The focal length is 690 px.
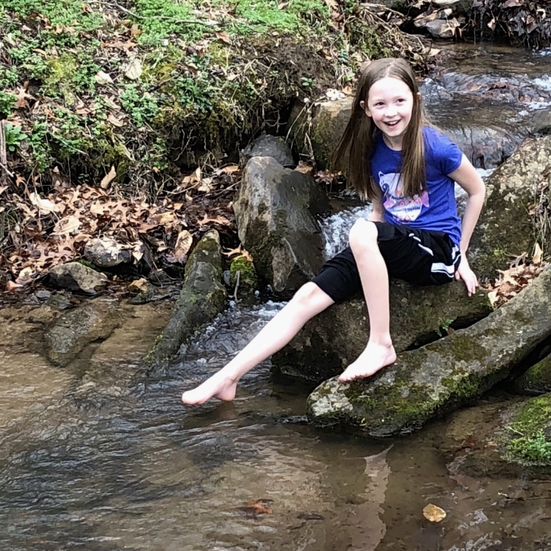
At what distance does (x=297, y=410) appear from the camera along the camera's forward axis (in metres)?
3.98

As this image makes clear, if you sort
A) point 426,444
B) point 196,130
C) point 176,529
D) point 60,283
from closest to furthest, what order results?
1. point 176,529
2. point 426,444
3. point 60,283
4. point 196,130

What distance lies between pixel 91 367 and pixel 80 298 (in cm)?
98

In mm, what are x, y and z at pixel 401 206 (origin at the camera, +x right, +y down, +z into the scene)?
(718, -392, 3940)

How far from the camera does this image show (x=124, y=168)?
243 inches

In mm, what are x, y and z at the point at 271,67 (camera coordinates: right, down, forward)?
(-45, -2058, 6822)

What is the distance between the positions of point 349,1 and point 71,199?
4415 millimetres

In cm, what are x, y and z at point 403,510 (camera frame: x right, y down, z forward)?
(56, 103, 305)

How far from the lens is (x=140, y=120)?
6246mm

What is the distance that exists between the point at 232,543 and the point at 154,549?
0.32 metres

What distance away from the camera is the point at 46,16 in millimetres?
6622

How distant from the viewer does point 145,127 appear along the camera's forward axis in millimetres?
6255

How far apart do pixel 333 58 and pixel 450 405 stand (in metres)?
4.78

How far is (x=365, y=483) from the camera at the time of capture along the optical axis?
128 inches

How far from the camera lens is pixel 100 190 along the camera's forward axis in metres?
6.07

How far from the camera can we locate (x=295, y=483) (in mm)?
3269

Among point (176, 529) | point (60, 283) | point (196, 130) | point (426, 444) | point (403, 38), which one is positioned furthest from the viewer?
point (403, 38)

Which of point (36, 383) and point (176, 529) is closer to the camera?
point (176, 529)

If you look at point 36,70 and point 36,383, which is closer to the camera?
point 36,383

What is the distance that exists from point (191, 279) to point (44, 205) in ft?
5.39

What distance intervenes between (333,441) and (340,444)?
53 mm

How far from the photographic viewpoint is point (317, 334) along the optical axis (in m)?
4.28

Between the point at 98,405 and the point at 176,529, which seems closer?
the point at 176,529
